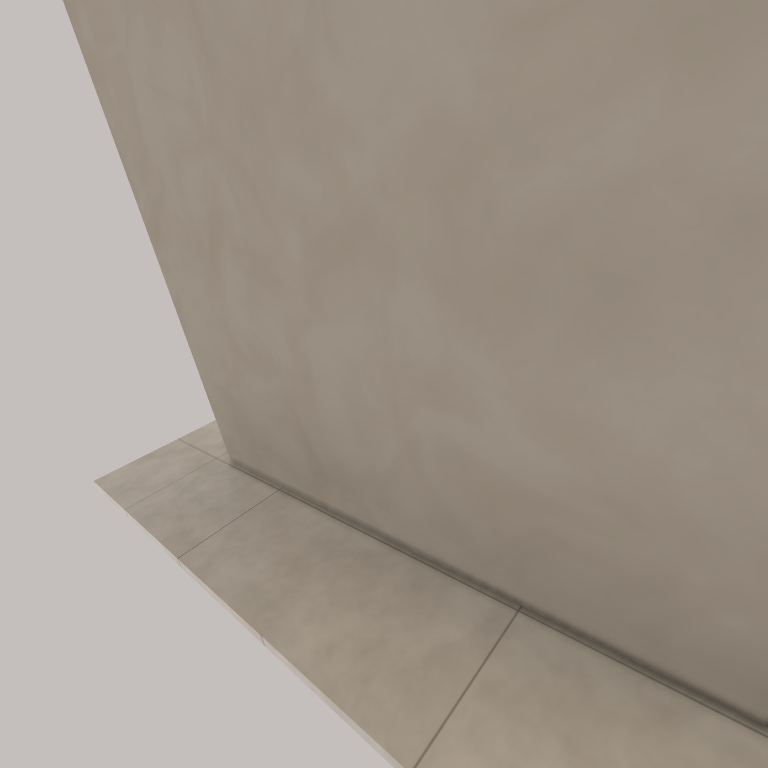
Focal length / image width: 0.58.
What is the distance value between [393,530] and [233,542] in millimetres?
677

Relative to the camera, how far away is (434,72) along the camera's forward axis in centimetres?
87.1

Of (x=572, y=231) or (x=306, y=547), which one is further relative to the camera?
(x=306, y=547)

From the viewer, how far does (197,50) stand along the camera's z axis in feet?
4.26

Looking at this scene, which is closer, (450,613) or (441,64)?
(441,64)

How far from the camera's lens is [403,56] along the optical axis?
90.0 cm

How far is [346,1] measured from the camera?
933mm

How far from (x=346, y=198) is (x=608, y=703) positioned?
4.445 feet

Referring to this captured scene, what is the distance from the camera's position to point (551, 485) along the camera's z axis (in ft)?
3.55

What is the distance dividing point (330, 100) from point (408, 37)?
25.0 cm

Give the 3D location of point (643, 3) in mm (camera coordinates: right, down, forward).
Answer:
(362, -530, 636)

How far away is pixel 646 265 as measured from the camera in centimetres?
76.3

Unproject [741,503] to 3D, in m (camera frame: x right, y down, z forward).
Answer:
(0.638, 0.213, 0.814)

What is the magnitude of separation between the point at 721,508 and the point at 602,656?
22.07 inches

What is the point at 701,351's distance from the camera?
760 mm

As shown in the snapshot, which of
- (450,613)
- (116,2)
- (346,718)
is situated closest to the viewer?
(346,718)

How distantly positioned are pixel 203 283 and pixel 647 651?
6.146 ft

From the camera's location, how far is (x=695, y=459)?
83.7 centimetres

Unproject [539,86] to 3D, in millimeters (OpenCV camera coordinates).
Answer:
(260, -497, 763)

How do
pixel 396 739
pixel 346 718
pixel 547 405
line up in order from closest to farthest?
pixel 547 405 < pixel 396 739 < pixel 346 718

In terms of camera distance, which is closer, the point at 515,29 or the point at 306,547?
the point at 515,29

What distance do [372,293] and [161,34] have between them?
104.9cm

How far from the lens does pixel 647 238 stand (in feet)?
2.45
